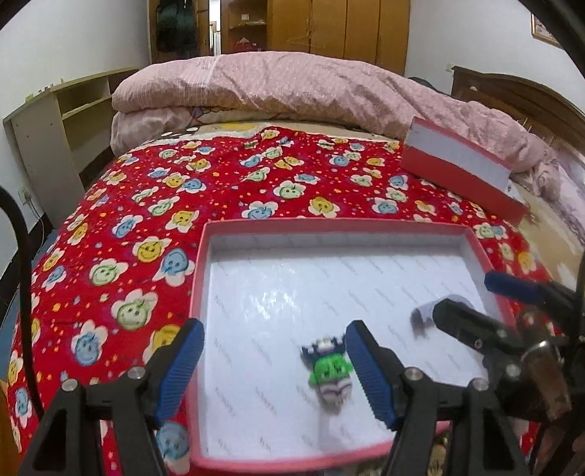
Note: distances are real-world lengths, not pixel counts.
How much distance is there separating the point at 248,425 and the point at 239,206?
21.9cm

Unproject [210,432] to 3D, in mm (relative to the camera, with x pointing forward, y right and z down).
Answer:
(117, -51, 124)

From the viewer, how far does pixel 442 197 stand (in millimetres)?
376

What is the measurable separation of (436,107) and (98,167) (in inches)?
83.07

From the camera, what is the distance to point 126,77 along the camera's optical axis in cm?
120.7

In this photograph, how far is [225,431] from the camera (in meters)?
0.12

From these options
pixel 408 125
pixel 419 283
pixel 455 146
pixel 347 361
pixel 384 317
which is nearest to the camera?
pixel 347 361

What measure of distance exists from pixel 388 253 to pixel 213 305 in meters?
0.17

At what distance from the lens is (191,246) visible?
0.22 metres

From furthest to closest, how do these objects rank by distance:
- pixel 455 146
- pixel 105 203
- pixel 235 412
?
pixel 455 146
pixel 105 203
pixel 235 412

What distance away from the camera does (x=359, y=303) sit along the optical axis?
0.20 meters

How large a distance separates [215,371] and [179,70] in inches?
30.88

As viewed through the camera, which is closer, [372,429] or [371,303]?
[372,429]

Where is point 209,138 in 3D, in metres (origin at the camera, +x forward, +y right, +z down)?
(0.466, -0.167, -0.210)

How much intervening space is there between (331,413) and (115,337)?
0.17m

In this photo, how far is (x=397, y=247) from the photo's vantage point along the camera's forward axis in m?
0.24

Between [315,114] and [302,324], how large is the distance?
0.60 metres

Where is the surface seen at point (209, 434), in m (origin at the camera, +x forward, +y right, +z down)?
(0.116, -0.051, 0.125)

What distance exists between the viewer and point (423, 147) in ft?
1.64

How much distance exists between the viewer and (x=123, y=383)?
2.26 inches

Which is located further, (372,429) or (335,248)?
(335,248)

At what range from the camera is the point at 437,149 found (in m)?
0.48
